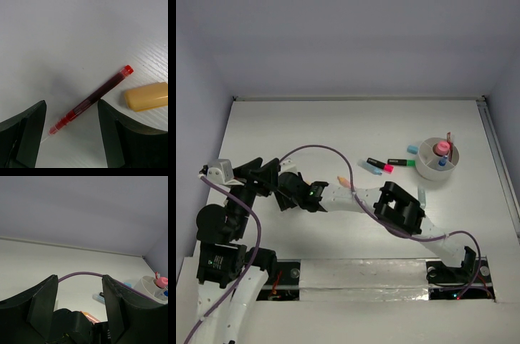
Distance of the red pen seen at (91, 99) relative to the white desk seen at (16, 42)? No need to be exact.

112 mm

Out of the red pen seen at (91, 99) and the spot at (31, 137), which one is the farther away?

the red pen seen at (91, 99)

How far does the spot at (158, 106) lie from the point of view of this shot? No need to be exact.

129 mm

